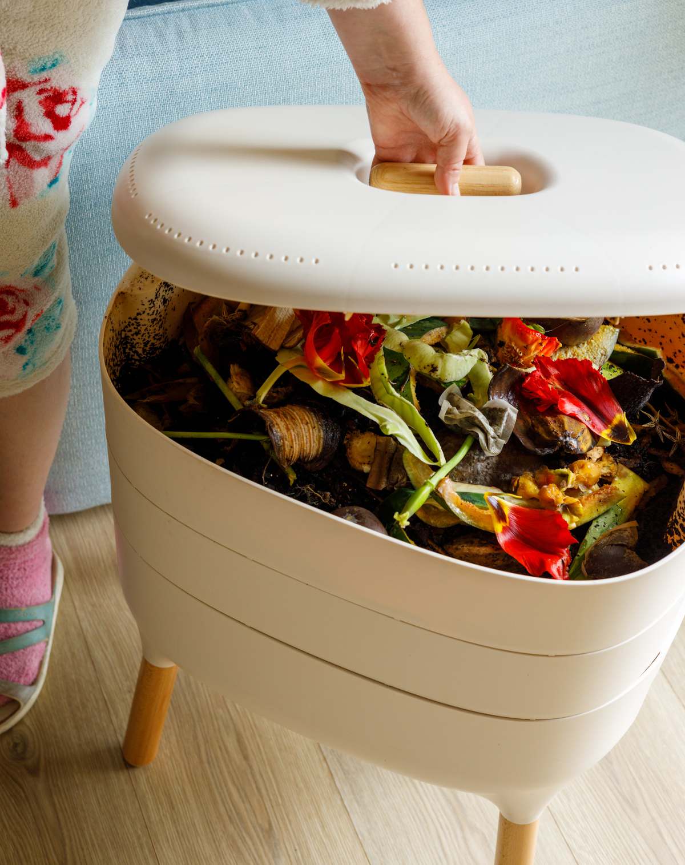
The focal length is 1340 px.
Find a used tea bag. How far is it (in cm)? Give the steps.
Pixel: (479, 419)
Endpoints: (439, 398), (510, 435)
Size in pixels = sqrt((510 - 439)^2 + (435 - 398)^2) = 80 px
Physical size: about 6.0 cm
Distance = focal length * physical size / size in pixels = 1340 * 6.0 / 80 = 100.5 cm
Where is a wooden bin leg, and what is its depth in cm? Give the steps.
Pixel: (148, 713)
Endpoints: (136, 765), (159, 667)
Size in pixels = sqrt((159 - 136)^2 + (765 - 667)^2) = 101 px
Physical size: about 9.2 cm
Distance = focal length * physical size / size in pixels = 1340 * 9.2 / 101 = 122.1 cm
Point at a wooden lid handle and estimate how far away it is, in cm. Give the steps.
Pixel: (426, 178)
Endpoints: (371, 176), (520, 181)
Size in pixels = sqrt((520 - 371)^2 + (181 - 176)^2) = 149 px
Physical size: about 10.7 cm
Distance = focal length * physical size / size in pixels = 1340 * 10.7 / 149 = 96.2 cm
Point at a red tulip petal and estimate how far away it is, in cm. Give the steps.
Pixel: (579, 396)
Endpoints: (535, 367), (636, 437)
Size in pixels = sqrt((636 - 535)^2 + (437 - 367)^2) = 123 px
Physical size: about 9.3 cm
Distance = focal length * physical size / size in pixels = 1340 * 9.3 / 123 = 101.3 cm
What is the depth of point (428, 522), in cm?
100.0
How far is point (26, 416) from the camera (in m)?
1.224
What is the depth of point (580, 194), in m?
0.918
